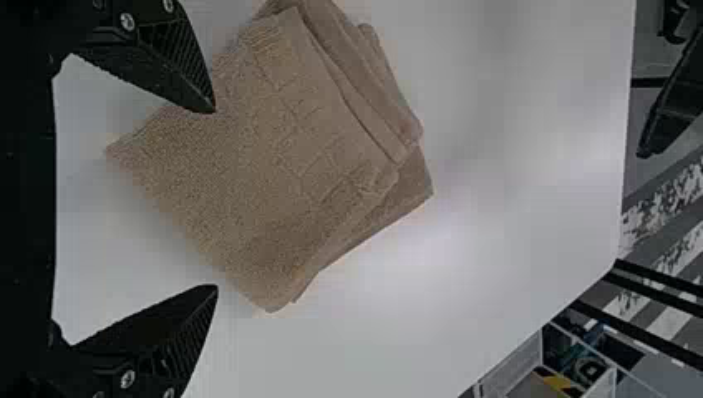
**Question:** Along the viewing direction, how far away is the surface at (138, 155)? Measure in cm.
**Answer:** The surface at (138, 155) sits about 24.2 cm away.

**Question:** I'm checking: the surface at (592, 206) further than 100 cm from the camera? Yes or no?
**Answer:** No

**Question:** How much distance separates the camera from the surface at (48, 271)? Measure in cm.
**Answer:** 9.5 cm, roughly.

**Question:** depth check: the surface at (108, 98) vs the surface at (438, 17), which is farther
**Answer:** Farther: the surface at (438, 17)

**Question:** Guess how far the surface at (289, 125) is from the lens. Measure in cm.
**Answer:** 27.6 cm or so.

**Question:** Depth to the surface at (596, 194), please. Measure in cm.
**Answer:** Roughly 58.0 cm.

